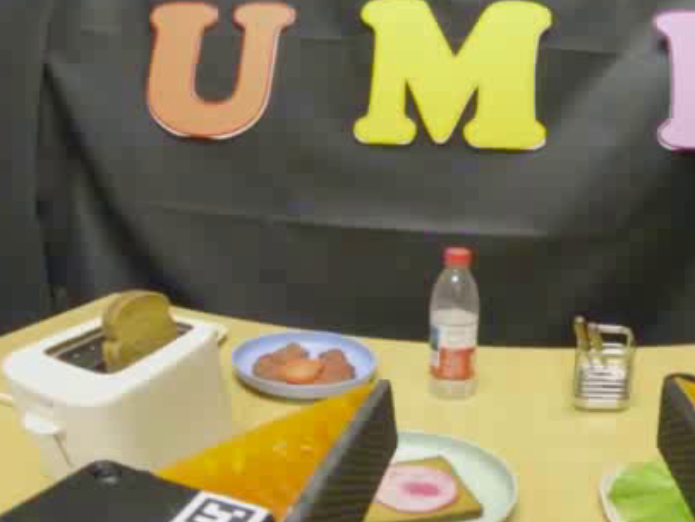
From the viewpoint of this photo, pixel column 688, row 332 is 37.6 inches away.
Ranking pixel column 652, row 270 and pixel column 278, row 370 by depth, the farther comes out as pixel column 652, row 270.
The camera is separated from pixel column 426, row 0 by 36.7 inches.
